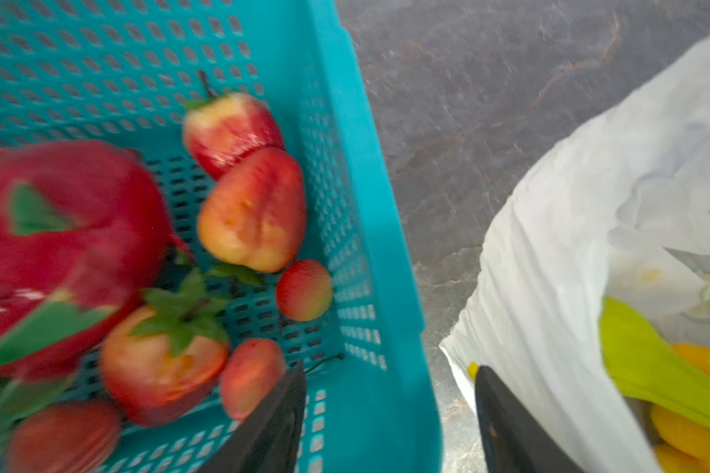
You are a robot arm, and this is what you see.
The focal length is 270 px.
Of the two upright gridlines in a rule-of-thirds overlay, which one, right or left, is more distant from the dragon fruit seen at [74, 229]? Right
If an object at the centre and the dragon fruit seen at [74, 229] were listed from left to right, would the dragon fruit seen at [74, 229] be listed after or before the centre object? Before
